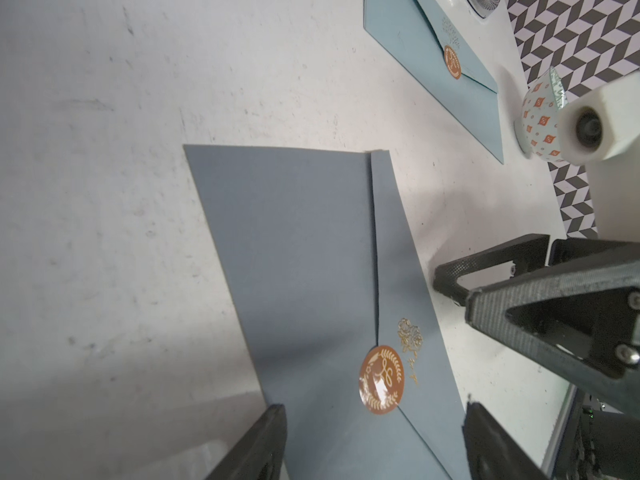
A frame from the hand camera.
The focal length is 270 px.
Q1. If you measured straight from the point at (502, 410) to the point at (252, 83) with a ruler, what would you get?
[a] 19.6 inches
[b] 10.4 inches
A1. b

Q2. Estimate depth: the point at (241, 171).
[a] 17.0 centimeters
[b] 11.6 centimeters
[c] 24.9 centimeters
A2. b

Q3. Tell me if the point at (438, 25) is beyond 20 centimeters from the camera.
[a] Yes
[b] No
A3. a

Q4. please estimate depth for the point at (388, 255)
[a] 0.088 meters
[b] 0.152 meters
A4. b

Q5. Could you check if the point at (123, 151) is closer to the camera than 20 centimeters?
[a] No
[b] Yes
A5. b

